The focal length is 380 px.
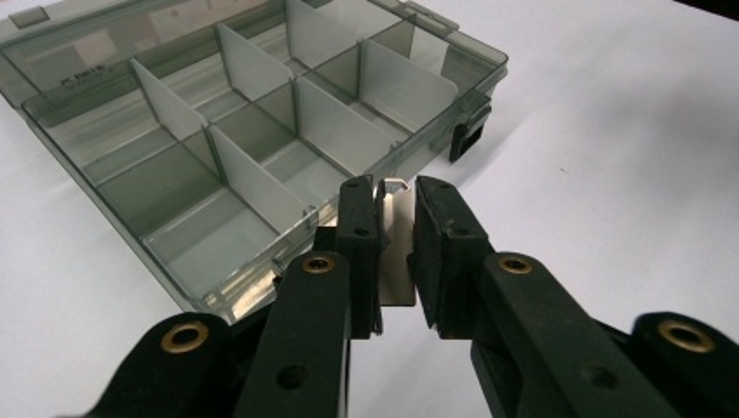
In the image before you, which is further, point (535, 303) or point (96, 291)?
point (96, 291)

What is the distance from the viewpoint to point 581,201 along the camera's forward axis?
20.3cm

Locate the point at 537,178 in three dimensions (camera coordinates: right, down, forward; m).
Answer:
(0.094, -0.017, 0.210)

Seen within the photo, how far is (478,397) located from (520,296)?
3.88 inches

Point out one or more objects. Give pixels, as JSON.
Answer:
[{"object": "lid", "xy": [82, 74]}]

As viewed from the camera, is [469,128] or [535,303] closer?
[535,303]

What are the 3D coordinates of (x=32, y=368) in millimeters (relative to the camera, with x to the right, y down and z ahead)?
(-123, 58, 137)

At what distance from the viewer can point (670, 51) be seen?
0.30 m

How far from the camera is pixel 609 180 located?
214mm

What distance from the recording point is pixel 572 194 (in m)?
0.20

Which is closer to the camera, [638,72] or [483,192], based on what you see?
[483,192]

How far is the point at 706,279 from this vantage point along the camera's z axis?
0.18 meters

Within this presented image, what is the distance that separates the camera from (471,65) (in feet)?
0.72

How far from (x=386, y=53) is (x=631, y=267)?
0.16 meters

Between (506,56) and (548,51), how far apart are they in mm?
113

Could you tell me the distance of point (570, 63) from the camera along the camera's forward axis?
0.922 feet

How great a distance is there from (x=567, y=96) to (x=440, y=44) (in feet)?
0.33

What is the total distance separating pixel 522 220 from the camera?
0.19m
